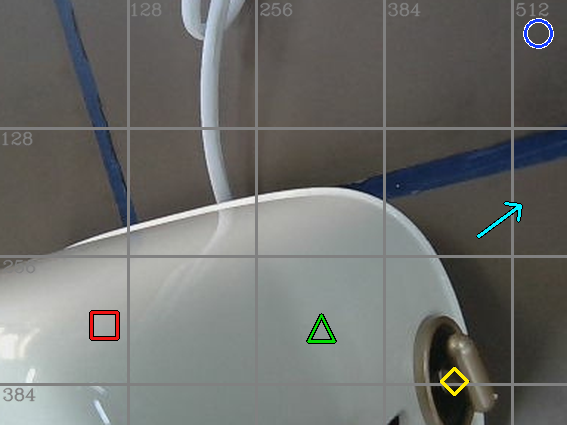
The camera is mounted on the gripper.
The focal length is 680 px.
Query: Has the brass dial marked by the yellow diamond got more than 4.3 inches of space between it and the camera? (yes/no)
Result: Yes
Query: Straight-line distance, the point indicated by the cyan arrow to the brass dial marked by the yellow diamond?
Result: About 2.6 inches
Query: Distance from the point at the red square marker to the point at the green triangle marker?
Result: About 2.2 inches
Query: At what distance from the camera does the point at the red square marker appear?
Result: About 5.7 inches
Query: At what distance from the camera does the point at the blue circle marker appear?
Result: About 8.6 inches
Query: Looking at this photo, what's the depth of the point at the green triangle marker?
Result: About 6.9 inches
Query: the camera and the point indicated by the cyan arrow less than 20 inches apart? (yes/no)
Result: Yes
